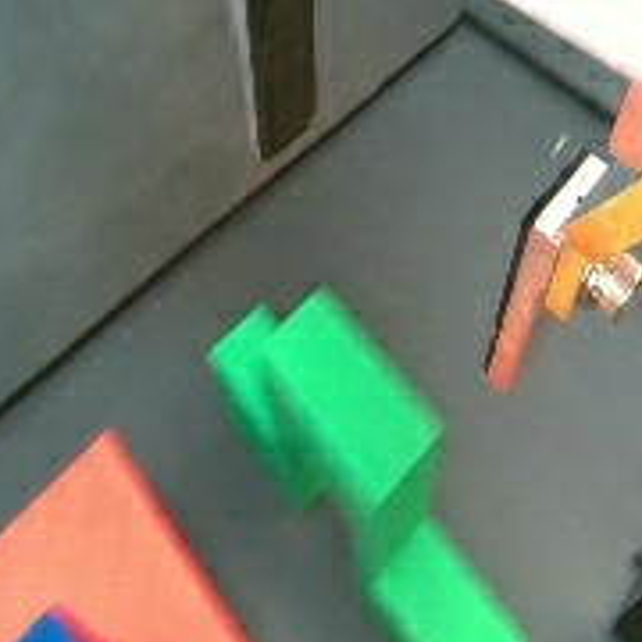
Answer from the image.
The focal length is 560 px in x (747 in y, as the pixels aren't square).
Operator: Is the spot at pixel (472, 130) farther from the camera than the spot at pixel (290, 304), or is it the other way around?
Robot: The spot at pixel (472, 130)
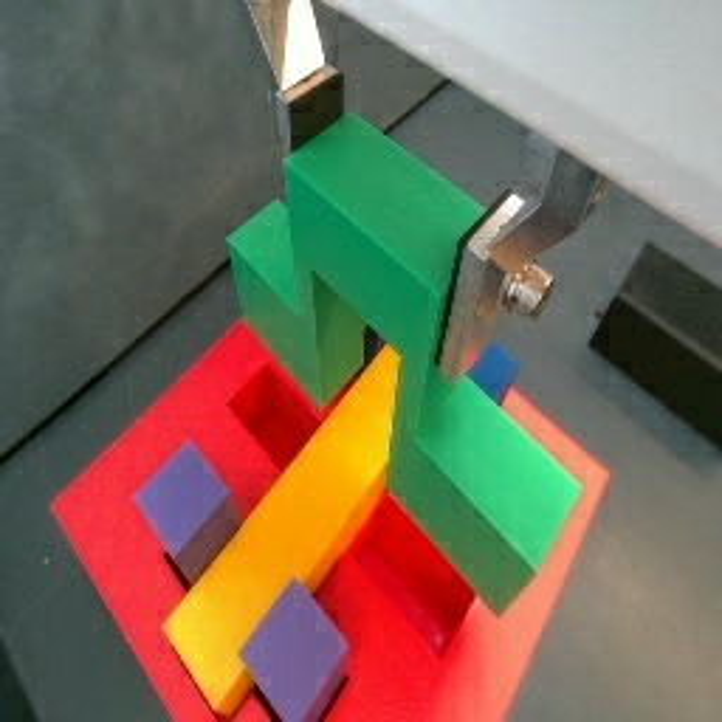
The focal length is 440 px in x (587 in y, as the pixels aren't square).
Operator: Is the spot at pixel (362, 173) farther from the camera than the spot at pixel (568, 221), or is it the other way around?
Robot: The spot at pixel (362, 173)
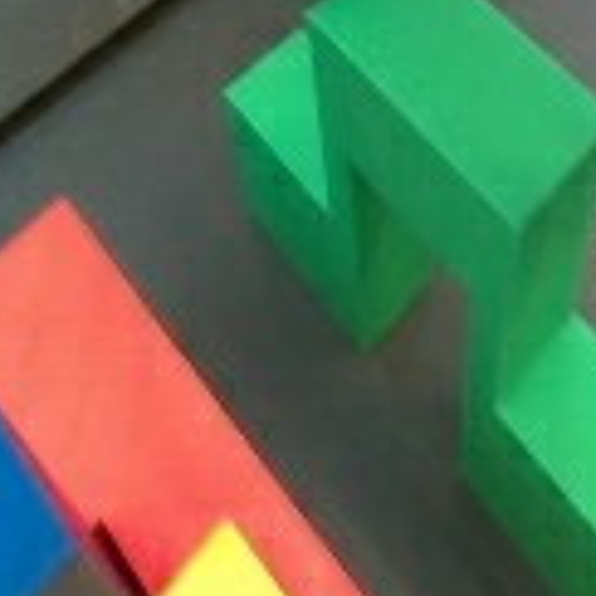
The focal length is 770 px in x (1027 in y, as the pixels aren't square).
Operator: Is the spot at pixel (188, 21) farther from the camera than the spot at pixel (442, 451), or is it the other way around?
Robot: The spot at pixel (188, 21)
